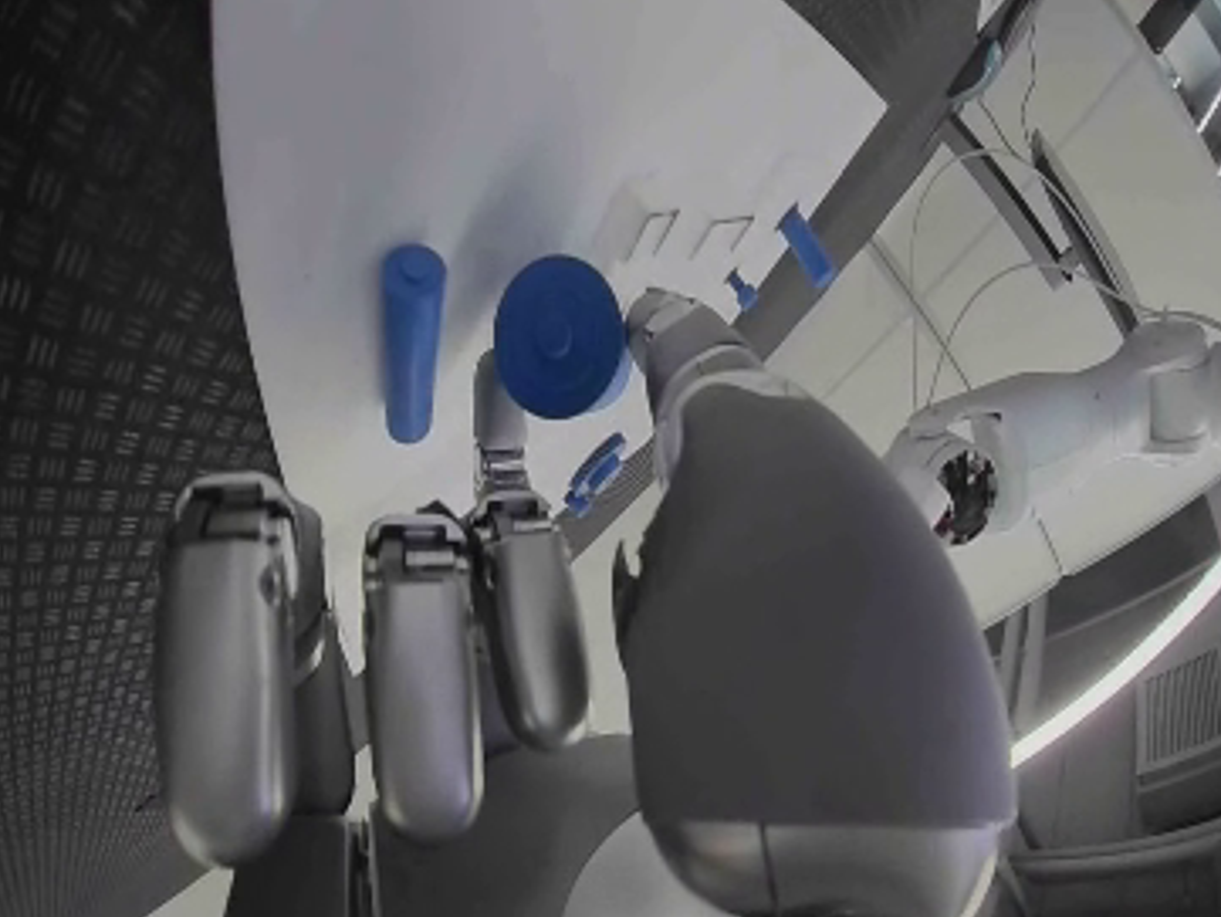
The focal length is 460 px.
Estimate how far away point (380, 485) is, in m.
0.16
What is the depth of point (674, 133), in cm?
13.5
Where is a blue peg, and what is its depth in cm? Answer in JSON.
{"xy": [414, 336], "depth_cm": 9.5}
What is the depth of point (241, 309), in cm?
7.6
